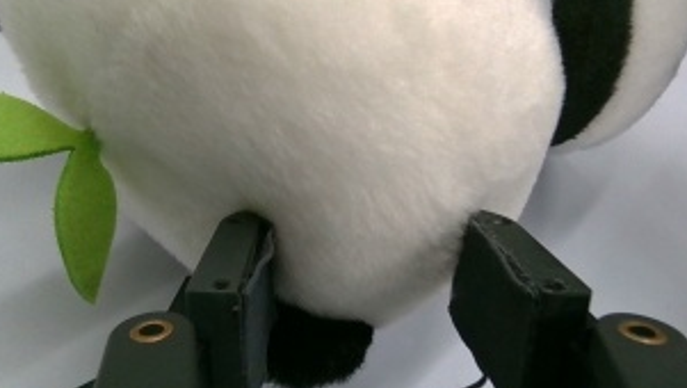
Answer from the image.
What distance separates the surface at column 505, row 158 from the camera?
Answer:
The surface at column 505, row 158 sits about 97 mm away.
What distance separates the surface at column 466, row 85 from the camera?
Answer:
The surface at column 466, row 85 sits about 88 mm away.
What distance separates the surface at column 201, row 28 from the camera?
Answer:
The surface at column 201, row 28 sits about 79 mm away.
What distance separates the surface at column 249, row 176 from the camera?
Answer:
The surface at column 249, row 176 sits about 90 mm away.
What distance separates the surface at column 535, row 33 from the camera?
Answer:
The surface at column 535, row 33 sits about 113 mm away.
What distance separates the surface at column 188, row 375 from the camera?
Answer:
The surface at column 188, row 375 sits about 59 mm away.
